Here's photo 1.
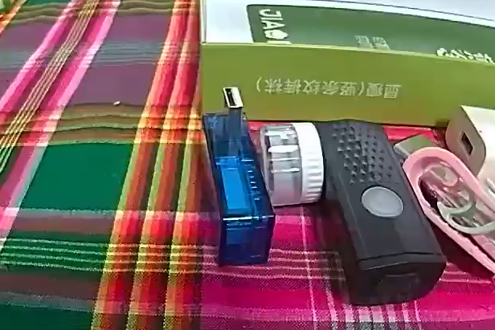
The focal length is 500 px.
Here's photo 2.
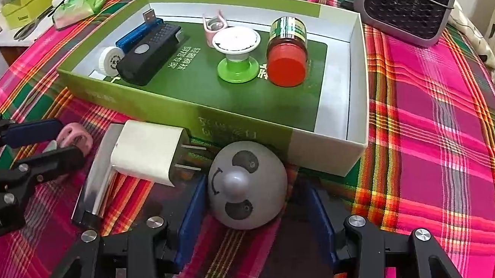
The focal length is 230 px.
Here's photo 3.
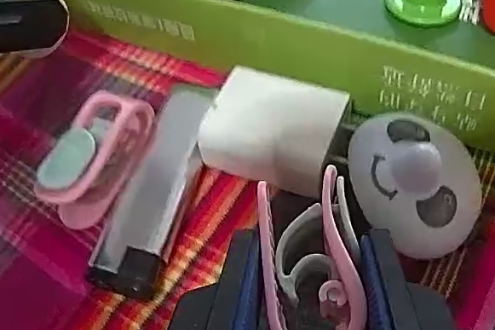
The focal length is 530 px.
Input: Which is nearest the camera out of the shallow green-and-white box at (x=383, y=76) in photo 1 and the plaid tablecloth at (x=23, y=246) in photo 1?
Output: the plaid tablecloth
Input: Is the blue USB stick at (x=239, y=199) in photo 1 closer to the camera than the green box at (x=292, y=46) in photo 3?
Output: yes
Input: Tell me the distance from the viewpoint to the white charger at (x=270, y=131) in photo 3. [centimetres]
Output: approx. 15 cm
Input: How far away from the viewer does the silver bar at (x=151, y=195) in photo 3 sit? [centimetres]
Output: approx. 15 cm
